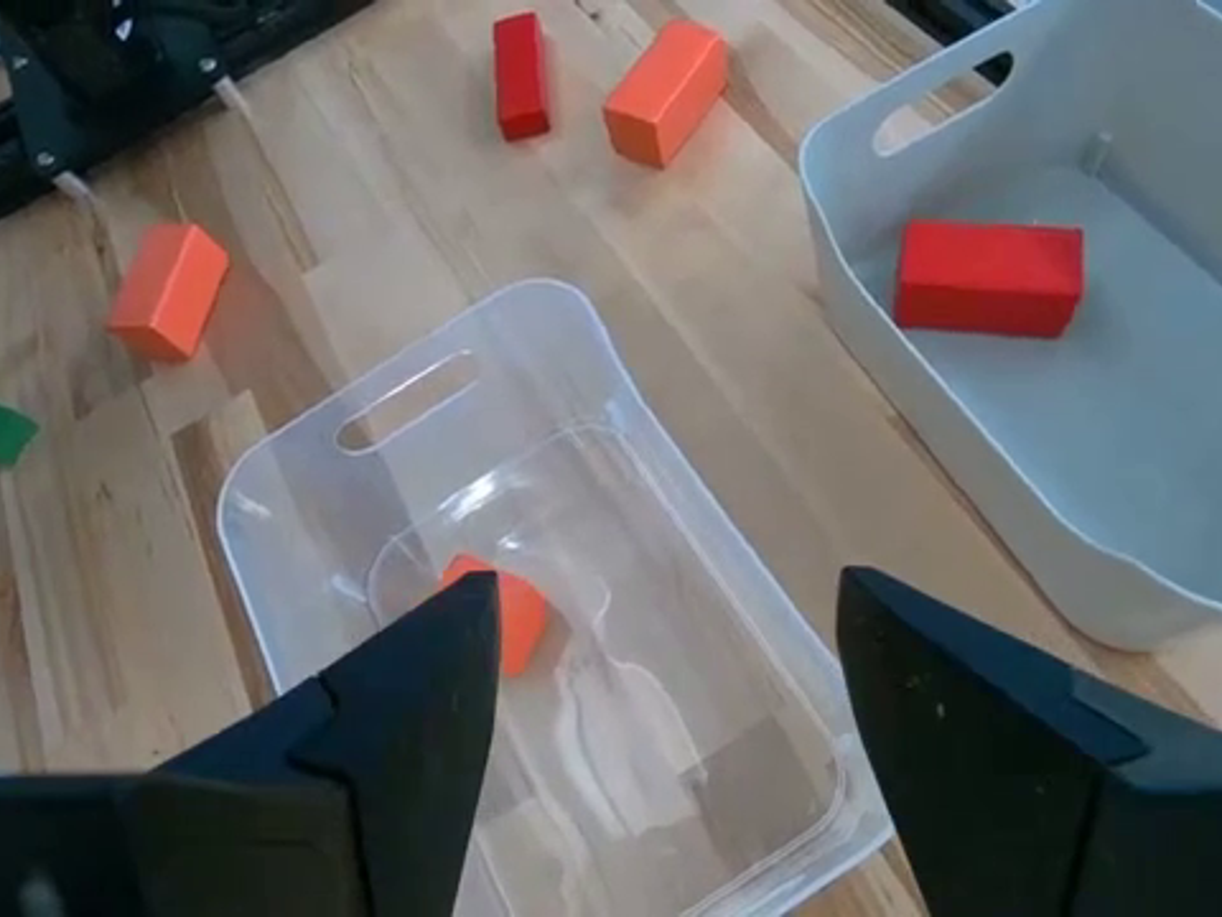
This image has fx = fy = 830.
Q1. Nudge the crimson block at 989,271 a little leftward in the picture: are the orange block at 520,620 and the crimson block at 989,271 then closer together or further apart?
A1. closer together

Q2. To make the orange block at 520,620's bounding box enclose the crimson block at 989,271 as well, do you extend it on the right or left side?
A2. right

